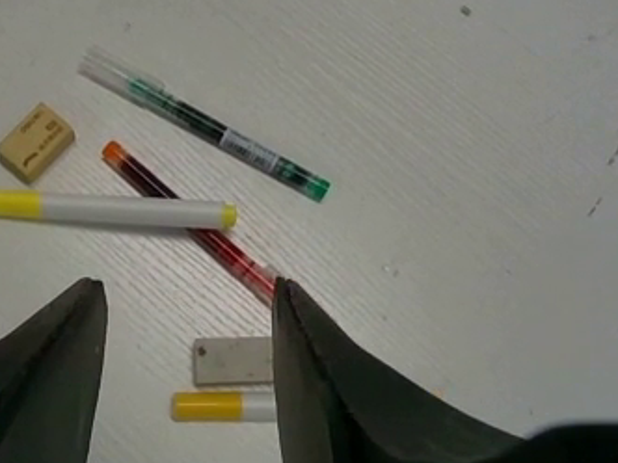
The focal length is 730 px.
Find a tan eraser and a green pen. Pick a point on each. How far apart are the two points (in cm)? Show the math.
Tan eraser: pixel (41, 134), depth ≈ 35.4 cm
Green pen: pixel (103, 69), depth ≈ 37.0 cm
Offset across the image ≈ 4.4 cm
Depth offset = 37.0 − 35.4 = 1.6 cm
Straight-line distance = √(offset across the image² + depth offset²) = √(4.4² + 1.6²) = 4.7 cm
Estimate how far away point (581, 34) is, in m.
0.409
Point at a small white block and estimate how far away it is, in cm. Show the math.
Position in the image: (224, 361)
Edges: (231, 339), (233, 384)
Apparent span = √((233 − 231)² + (384 − 339)²) = 45 px
Physical span ≈ 2.0 cm
Distance = focal length × physical span / apparent span = 730 × 2.0 / 45 = 32.4 cm
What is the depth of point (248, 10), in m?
0.395
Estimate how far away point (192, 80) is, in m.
0.381
